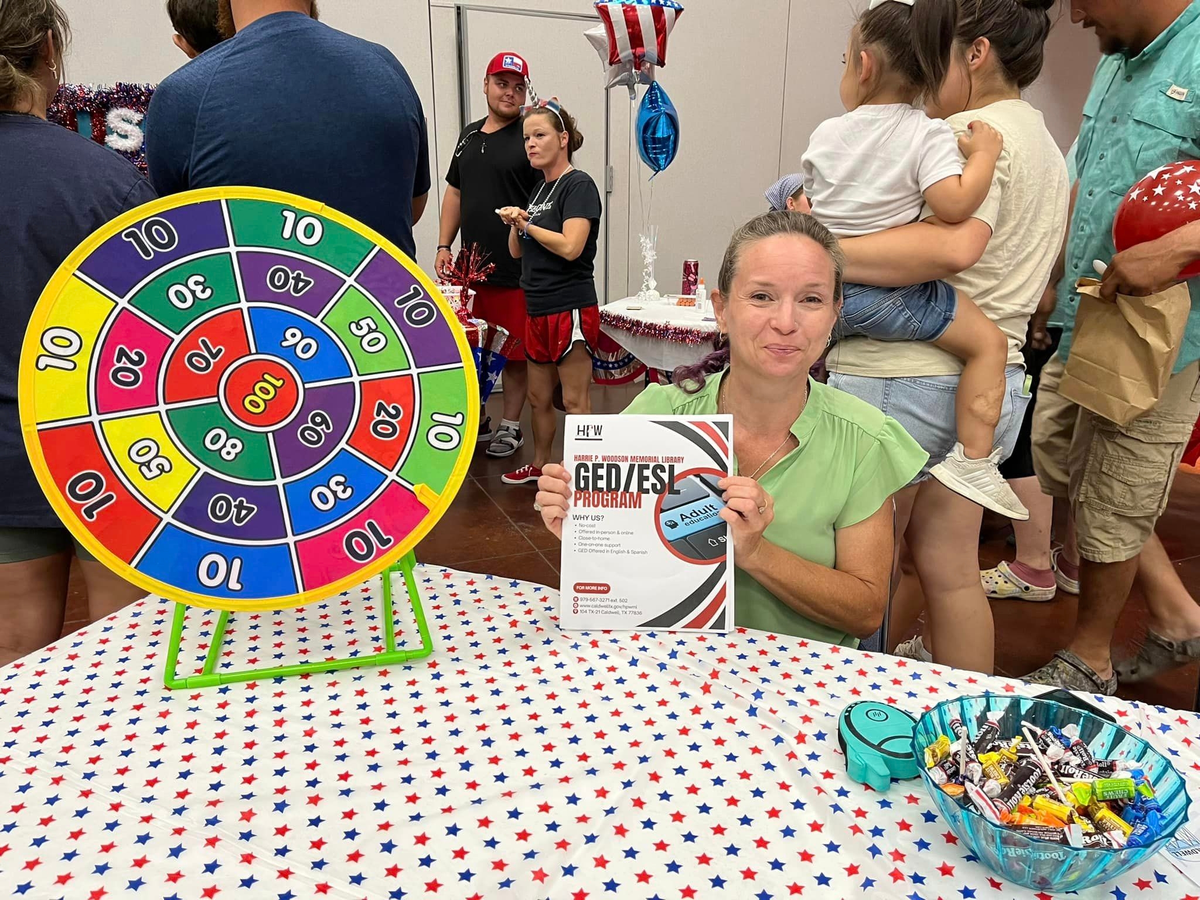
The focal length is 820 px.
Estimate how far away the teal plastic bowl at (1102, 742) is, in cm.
77.2
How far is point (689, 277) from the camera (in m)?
4.14
